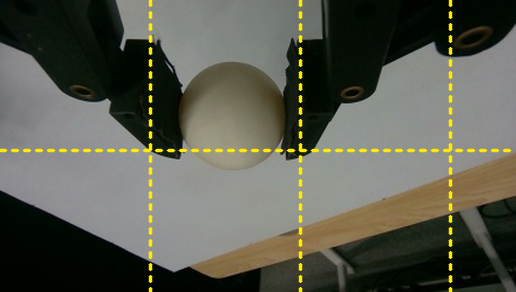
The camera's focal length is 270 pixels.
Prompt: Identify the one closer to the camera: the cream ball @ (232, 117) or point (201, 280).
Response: the cream ball @ (232, 117)

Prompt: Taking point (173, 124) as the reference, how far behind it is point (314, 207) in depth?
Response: about 0.22 m

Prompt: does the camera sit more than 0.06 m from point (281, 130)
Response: yes

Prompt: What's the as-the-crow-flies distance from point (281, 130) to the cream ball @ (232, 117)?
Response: about 0.02 m

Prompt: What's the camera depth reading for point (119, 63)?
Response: about 0.08 m

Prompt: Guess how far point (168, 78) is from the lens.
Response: about 0.09 m

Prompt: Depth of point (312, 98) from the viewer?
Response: about 0.07 m

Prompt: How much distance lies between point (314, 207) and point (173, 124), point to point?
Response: about 0.26 m

